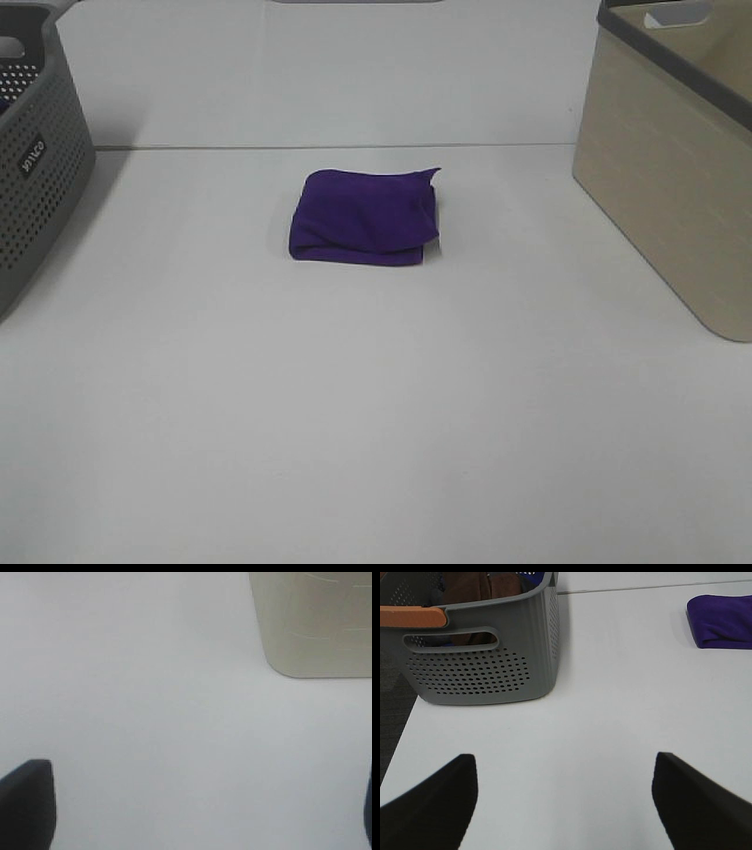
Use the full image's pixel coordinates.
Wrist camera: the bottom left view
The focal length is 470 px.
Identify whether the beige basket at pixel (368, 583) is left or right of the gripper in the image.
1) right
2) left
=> 1
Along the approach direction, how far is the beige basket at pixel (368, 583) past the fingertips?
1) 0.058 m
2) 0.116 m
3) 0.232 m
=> 3
